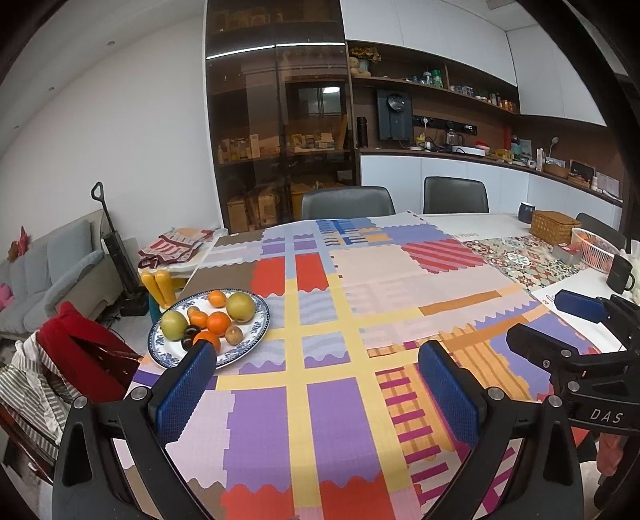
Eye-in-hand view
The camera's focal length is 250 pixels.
[request] How wide must the gripper open to fit around the fruit at (241,307) (m)?
[reply] 0.047 m
[request] distance from camera to the fruit at (241,307) (m)?
[reply] 0.370 m
[request] How much distance separates the camera from the plate at (167,353) (m)?
[reply] 0.312 m
